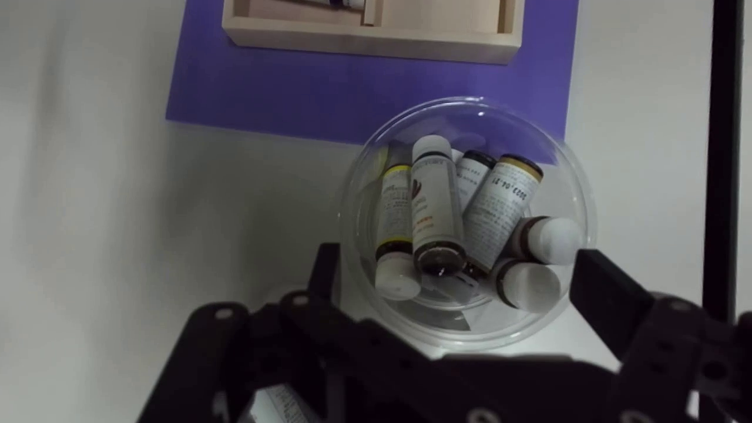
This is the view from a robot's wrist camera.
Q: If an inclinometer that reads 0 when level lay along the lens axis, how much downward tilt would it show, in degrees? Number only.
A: 84
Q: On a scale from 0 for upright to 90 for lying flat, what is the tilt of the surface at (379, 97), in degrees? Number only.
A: 90
